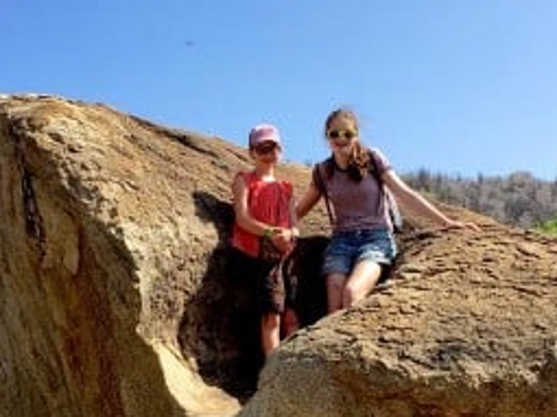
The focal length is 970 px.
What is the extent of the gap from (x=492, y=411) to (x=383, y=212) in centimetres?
142

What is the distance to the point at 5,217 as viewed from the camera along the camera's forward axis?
4.36 m

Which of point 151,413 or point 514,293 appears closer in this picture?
point 514,293

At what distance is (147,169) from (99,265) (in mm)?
568

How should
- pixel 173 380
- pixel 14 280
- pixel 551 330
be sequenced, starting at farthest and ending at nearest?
pixel 14 280
pixel 173 380
pixel 551 330

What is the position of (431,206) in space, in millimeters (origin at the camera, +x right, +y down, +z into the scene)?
(638, -7, 4071)

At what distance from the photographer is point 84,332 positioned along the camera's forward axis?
4.10 m

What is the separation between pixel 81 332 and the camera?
4.11m

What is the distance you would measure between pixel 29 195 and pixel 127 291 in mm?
664

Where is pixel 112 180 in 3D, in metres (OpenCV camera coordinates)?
(-0.69, -0.11, 4.04)

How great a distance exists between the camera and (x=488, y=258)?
3208 millimetres

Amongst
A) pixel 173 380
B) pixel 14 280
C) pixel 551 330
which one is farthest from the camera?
pixel 14 280

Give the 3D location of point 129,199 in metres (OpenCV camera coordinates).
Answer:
(-0.61, -0.03, 4.01)

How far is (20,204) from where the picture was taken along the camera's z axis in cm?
418

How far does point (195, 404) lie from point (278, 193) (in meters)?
1.03

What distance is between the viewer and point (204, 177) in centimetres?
458

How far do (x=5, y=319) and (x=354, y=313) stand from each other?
2309 millimetres

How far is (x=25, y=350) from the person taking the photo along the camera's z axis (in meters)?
4.57

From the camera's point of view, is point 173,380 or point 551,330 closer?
point 551,330

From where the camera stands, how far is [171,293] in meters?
3.95

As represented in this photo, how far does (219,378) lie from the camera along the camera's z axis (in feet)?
13.0

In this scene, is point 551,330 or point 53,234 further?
point 53,234

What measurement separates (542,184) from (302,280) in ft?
107
